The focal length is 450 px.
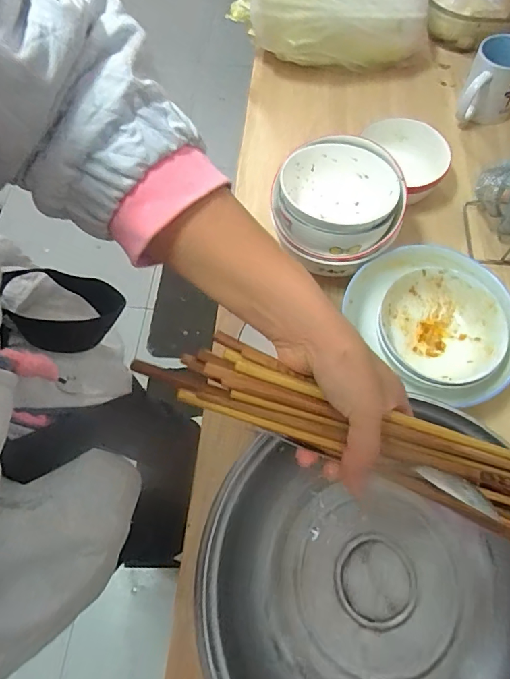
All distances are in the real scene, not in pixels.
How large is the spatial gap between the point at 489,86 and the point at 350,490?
0.578m

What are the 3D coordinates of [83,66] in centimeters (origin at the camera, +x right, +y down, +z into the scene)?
(-8.8, -14.0, 22.0)

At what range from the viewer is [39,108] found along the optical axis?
0.210m

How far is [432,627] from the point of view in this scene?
0.389 metres

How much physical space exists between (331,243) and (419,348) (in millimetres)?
148

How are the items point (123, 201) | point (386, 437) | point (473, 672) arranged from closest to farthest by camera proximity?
point (123, 201)
point (386, 437)
point (473, 672)

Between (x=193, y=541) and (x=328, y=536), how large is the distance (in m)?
0.136

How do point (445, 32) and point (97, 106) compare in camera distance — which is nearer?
point (97, 106)

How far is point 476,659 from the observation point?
0.381 m

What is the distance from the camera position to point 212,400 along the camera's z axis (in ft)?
0.938

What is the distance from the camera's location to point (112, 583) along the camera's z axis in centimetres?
111.7

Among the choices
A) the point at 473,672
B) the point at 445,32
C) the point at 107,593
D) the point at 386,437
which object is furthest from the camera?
the point at 107,593

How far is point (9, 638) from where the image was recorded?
0.313m

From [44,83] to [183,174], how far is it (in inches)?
3.05

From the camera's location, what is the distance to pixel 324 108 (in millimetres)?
712

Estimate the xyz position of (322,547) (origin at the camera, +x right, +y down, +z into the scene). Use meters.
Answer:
(0.060, 0.181, 0.421)

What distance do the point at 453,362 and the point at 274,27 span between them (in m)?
0.535

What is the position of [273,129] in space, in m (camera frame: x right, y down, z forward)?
(0.030, -0.339, 0.694)

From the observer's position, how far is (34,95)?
20.5 centimetres

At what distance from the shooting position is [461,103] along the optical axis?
0.635 meters

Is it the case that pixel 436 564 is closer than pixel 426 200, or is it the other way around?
pixel 436 564

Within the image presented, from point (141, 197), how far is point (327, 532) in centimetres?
33.4
